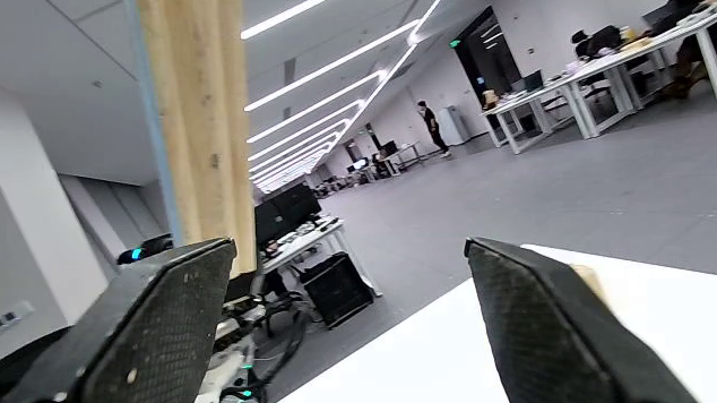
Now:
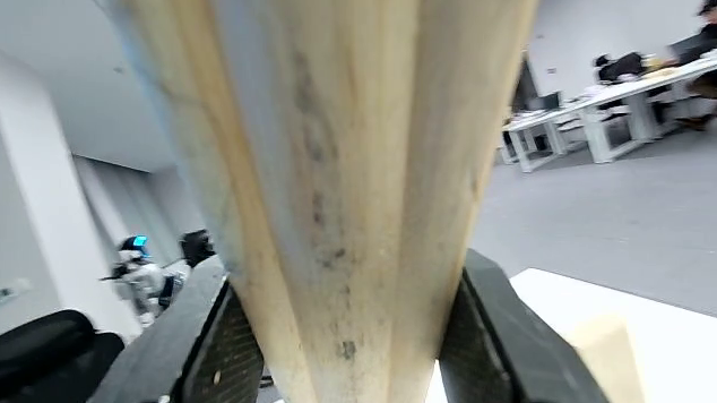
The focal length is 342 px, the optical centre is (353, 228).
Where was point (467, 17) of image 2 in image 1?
out of view
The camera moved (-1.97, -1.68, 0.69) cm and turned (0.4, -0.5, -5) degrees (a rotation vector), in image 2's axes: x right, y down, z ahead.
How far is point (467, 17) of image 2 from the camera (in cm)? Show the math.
Same point in image 1: out of view, so can't triangulate
Depth ≈ 4.0 cm
